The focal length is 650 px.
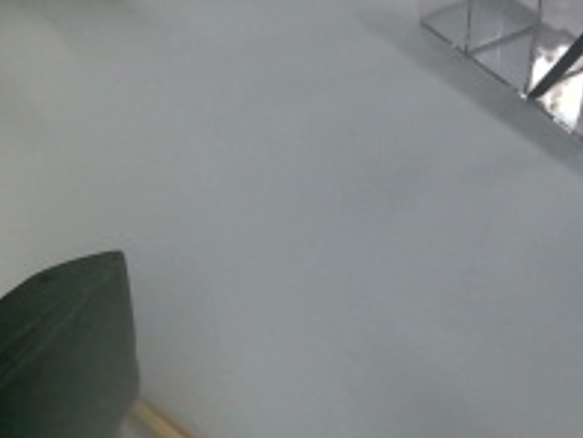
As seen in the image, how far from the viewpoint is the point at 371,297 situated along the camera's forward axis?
0.706ft

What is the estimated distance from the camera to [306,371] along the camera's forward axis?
19.9 cm

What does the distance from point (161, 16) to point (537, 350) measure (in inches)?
10.59

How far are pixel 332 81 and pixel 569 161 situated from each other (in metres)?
0.12

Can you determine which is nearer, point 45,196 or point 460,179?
point 460,179

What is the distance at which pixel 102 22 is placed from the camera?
36.2 centimetres

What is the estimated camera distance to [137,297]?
9.01 inches

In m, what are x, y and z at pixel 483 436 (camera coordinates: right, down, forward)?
(0.055, 0.062, 0.176)

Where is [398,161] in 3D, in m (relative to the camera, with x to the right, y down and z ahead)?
(0.044, -0.024, 0.261)

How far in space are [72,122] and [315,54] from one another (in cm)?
11.6

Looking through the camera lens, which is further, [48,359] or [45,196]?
[45,196]

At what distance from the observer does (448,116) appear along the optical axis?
276mm

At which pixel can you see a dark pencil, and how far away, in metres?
(575,45), 0.236 metres

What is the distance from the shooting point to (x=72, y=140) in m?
0.29

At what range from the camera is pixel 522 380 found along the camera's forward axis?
186mm

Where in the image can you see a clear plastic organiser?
(566, 1)

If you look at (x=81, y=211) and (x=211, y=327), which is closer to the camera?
(x=211, y=327)

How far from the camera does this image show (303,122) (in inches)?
11.21
